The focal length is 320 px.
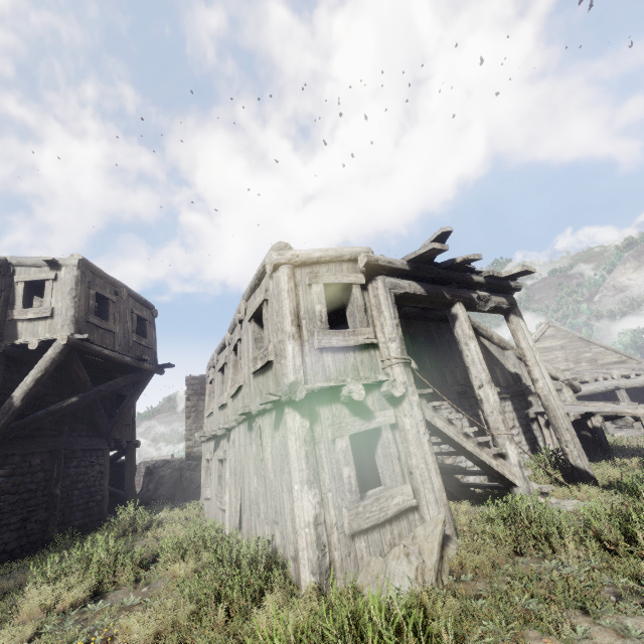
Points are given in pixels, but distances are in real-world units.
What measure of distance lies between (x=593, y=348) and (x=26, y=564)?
85.0 feet

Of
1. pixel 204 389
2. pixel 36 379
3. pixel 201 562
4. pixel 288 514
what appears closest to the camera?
pixel 288 514

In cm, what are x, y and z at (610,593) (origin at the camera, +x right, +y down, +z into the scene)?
(302, 284, 337)

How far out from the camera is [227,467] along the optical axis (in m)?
8.45

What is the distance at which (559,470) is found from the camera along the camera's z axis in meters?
8.84

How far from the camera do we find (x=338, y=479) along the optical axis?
16.2 feet

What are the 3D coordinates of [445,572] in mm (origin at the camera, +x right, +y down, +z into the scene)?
(1588, 3222, 4148)

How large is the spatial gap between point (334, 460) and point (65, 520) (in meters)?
11.4

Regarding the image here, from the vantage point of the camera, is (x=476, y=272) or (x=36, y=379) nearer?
(x=476, y=272)

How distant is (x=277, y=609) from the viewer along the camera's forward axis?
3928 millimetres

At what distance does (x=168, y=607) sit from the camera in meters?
4.21

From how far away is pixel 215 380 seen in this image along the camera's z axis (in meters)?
11.7

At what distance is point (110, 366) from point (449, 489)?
1246 cm

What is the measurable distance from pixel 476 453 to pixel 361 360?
9.29 ft

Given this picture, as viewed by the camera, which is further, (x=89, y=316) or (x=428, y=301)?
(x=89, y=316)

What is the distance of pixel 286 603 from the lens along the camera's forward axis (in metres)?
3.91

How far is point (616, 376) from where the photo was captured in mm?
15648

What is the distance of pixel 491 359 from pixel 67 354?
13705mm

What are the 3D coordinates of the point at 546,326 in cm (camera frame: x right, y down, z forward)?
(1343, 27, 1923)

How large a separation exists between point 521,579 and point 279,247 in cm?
616

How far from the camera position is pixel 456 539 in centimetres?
490

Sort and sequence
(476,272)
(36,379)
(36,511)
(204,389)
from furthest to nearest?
1. (204,389)
2. (36,511)
3. (36,379)
4. (476,272)

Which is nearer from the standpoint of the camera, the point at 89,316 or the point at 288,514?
the point at 288,514
